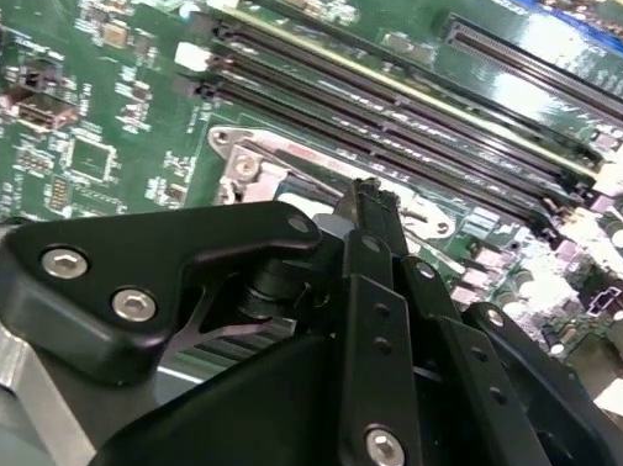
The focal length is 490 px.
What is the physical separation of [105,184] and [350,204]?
0.106 meters

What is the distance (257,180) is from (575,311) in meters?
0.151

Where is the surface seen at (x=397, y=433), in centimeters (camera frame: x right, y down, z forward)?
(1.2, 2.8, 6.7)

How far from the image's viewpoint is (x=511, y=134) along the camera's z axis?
17.5cm

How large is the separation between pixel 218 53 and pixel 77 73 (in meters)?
0.056

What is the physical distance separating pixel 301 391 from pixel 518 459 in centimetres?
3.4

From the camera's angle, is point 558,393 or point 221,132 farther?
point 221,132

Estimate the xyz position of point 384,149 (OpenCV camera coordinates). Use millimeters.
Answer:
(27, -30, 179)

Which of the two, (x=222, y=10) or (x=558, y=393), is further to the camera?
(x=222, y=10)

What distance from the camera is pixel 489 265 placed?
19.7 cm

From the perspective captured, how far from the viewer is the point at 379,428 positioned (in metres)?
0.067

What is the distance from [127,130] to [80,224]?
113mm

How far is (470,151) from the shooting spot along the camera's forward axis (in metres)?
0.179

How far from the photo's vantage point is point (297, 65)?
166mm

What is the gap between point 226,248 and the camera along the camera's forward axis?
0.316 feet

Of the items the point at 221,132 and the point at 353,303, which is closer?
the point at 353,303

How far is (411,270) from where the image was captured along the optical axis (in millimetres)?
123

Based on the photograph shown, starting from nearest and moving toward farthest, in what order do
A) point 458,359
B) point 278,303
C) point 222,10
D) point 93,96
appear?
1. point 458,359
2. point 278,303
3. point 222,10
4. point 93,96

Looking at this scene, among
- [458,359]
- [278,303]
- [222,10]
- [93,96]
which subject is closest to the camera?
[458,359]

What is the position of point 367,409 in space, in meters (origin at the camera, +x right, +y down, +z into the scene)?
(0.008, 0.025, 0.069)

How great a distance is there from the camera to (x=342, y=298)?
0.317 feet

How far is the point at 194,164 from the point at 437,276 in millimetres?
108

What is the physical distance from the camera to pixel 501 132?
17.4cm
